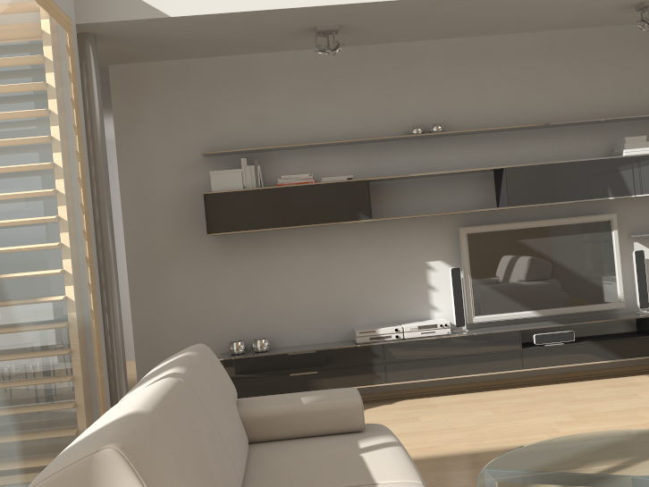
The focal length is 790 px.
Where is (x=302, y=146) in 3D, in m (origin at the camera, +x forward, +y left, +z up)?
(5.92, 0.16, 0.72)

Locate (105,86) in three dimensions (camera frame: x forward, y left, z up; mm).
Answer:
(6686, 1837, 1324)

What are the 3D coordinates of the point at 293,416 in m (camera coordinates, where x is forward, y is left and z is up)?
(3.27, 0.13, -0.71)

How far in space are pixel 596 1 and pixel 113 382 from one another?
411 centimetres

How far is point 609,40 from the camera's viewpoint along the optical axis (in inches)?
242

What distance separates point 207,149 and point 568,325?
308cm

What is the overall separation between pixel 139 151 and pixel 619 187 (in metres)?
3.59

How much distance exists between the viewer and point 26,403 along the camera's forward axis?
11.2 feet

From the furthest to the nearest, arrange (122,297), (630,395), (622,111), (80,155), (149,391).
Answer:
(122,297) → (622,111) → (630,395) → (80,155) → (149,391)

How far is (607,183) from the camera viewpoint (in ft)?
19.1

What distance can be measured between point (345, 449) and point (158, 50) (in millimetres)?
3624

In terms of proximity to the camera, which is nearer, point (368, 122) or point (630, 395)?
point (630, 395)

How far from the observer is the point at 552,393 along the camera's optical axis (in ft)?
18.5

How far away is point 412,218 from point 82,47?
2653 mm

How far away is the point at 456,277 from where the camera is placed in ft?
19.5

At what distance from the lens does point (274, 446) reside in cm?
321

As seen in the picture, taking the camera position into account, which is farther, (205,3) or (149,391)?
(205,3)

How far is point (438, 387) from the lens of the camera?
607cm

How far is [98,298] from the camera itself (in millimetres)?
4834

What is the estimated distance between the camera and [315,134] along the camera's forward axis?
19.8 feet

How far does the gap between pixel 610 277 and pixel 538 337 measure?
0.78 metres

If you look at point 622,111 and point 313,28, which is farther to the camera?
point 622,111

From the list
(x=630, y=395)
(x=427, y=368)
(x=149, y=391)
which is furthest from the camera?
(x=427, y=368)
